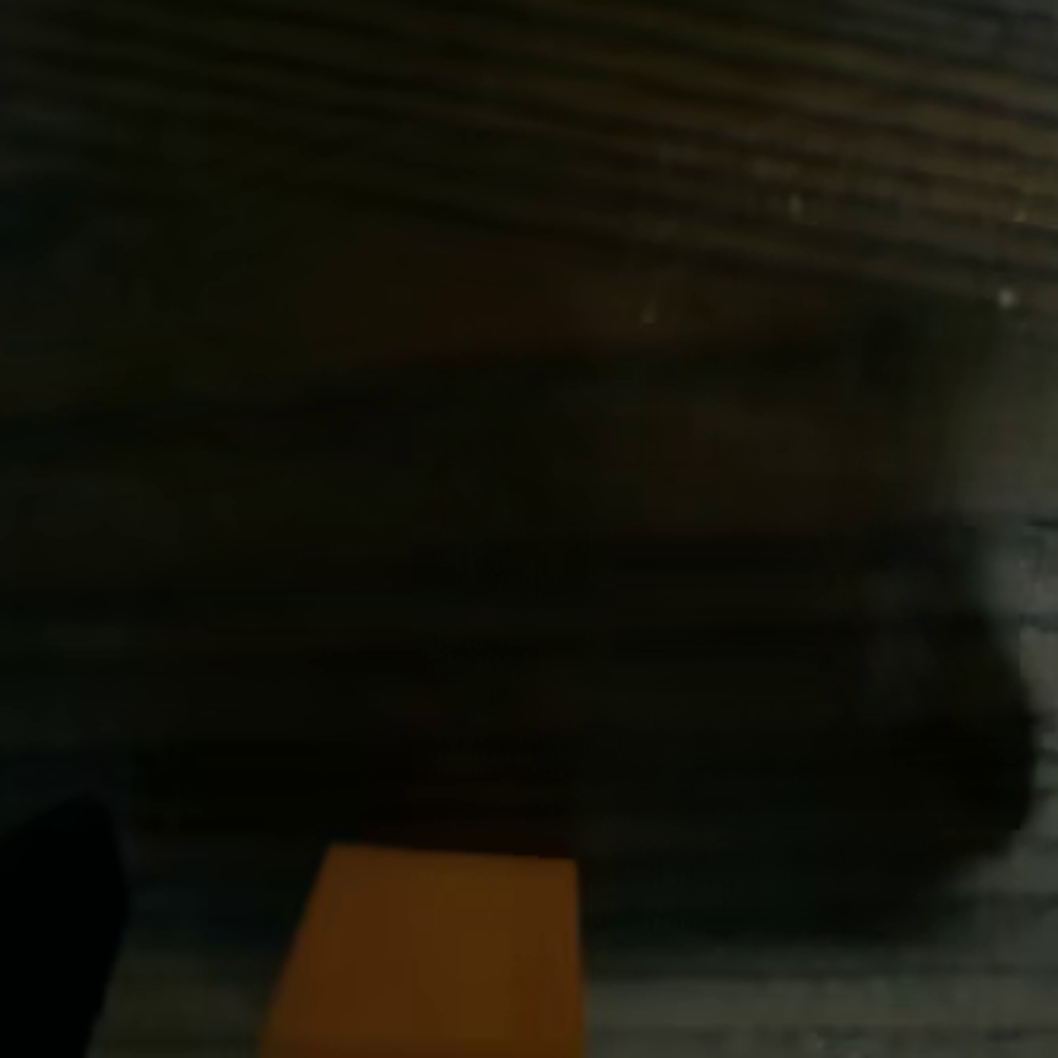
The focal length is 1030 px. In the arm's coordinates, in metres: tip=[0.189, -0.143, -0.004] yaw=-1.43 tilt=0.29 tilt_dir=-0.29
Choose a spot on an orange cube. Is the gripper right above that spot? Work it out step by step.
Orange cube: at (422, 948)
Where the gripper would land: (589, 821)
Gap right in the image ≈ -0.016 m
Gap up in the image ≈ -0.006 m
Image right, in the arm's axes = (cos(yaw), sin(yaw)) = (cos(-1.43), sin(-1.43)) = (0.140, -0.990)
Image up, in the arm's axes = (-sin(yaw), cos(yaw)) = (0.990, 0.140)
Move = gap right * image right + gap up * image up = -0.016 * (0.140, -0.990) + (-0.006) * (0.990, 0.140) = (-0.008, 0.015) m
Goal = tip + move = (0.189, -0.143) + (-0.008, 0.015) = (0.181, -0.128) m
Length of the move = sqrt((-0.008)^2 + 0.015^2) = 0.017 m
Lined up (within 0.02 m)? 0.017 < 0.02, so yes
